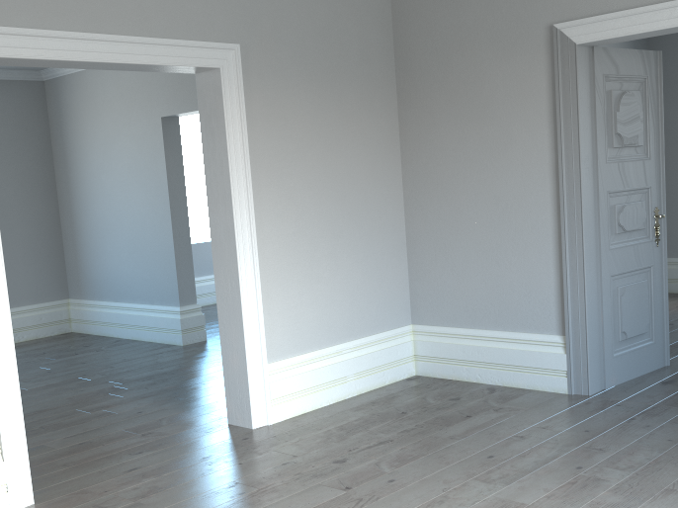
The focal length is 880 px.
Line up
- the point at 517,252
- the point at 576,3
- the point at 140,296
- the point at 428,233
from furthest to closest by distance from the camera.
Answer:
the point at 140,296 → the point at 428,233 → the point at 517,252 → the point at 576,3

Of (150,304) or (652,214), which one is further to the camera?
(150,304)

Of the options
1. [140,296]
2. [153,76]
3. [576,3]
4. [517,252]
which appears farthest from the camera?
[140,296]

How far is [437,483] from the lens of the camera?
3.96 m

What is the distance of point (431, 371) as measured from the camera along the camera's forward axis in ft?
19.9

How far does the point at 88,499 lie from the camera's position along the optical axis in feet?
13.4

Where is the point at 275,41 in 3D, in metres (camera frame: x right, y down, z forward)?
(-0.38, -1.25, 5.22)

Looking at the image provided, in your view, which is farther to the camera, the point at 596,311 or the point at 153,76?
the point at 153,76

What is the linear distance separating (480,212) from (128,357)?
357 centimetres

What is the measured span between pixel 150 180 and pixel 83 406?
2.77 meters

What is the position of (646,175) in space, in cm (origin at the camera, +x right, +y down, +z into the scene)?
(197, -50, 566)

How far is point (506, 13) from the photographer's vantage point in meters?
5.41

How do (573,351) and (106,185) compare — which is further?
(106,185)

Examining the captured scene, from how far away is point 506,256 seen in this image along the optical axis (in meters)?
5.59

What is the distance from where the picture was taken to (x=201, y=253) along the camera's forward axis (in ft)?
35.0

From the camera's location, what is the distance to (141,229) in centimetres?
830

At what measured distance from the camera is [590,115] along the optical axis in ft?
17.2

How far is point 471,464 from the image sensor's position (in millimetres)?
4199

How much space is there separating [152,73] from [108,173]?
1218 mm

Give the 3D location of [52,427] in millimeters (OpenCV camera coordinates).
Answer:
(-1800, 1091, 5443)

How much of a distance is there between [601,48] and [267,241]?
2283mm

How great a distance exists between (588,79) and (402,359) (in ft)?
7.20

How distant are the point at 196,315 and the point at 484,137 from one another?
3.62m
